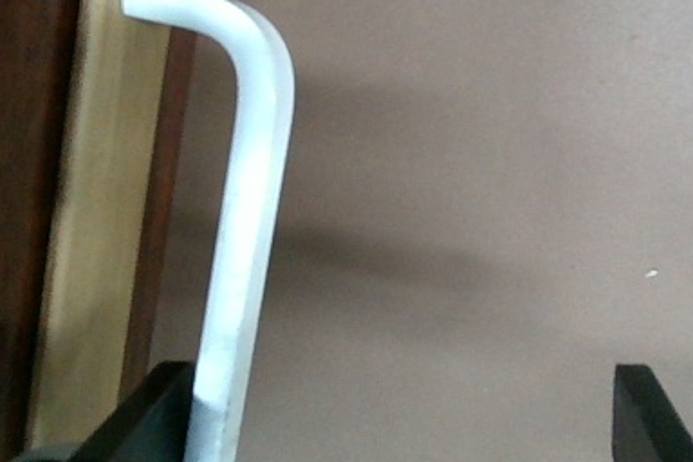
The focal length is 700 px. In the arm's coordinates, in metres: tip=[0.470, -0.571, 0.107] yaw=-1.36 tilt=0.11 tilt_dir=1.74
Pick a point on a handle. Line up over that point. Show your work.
Handle: pixel (239, 239)
Spot straight below the gripper: (457, 268)
Offset right in the picture ~ -0.024 m
Offset up in the picture ~ 0.046 m
Picture right, in the arm's axes = (cos(yaw), sin(yaw)) = (cos(-1.36), sin(-1.36)) = (0.209, -0.978)
Picture up, in the arm's axes = (-sin(yaw), cos(yaw)) = (0.978, 0.209)
Move = offset right * picture right + offset up * picture up = -0.024 * (0.209, -0.978) + 0.046 * (0.978, 0.209) = (0.040, 0.033) m
Target = tip + move = (0.470, -0.571) + (0.040, 0.033) = (0.510, -0.538) m
Distance to move = sqrt(0.040**2 + 0.033**2) = 0.052 m
Lined up before moving (within 0.02 m)? 0.052 >= 0.02, so no
